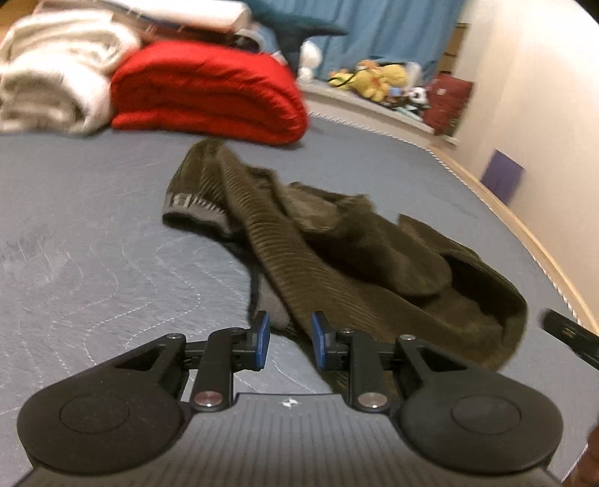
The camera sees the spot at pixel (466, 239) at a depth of 626 millimeters.
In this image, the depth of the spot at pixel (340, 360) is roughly 97 millimeters.
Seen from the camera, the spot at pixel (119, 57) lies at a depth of 512 millimeters.
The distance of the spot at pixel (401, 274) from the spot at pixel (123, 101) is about 792 millimeters.
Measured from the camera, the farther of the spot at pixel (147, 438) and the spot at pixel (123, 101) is the spot at pixel (123, 101).
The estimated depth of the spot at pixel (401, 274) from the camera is 343 millimeters.
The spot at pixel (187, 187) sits 397 millimeters from the camera.
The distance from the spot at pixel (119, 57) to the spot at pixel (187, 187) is 548 millimeters.
